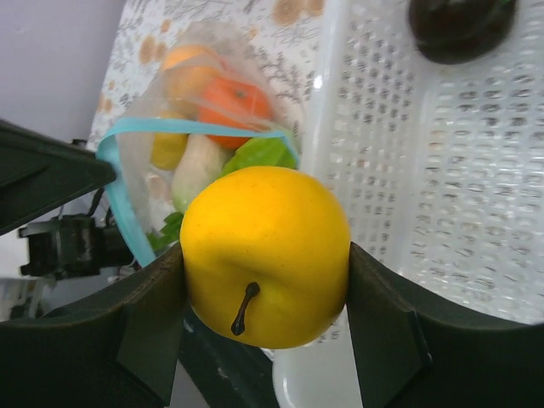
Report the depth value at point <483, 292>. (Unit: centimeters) Depth: 23.5 centimeters.
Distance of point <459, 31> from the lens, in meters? About 0.201 meters from the camera.
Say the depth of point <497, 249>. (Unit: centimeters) Roughly 23.0 centimeters from the viewpoint.
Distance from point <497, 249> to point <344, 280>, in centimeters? 16.6 centimeters
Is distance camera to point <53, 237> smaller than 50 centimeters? Yes
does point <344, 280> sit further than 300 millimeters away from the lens No
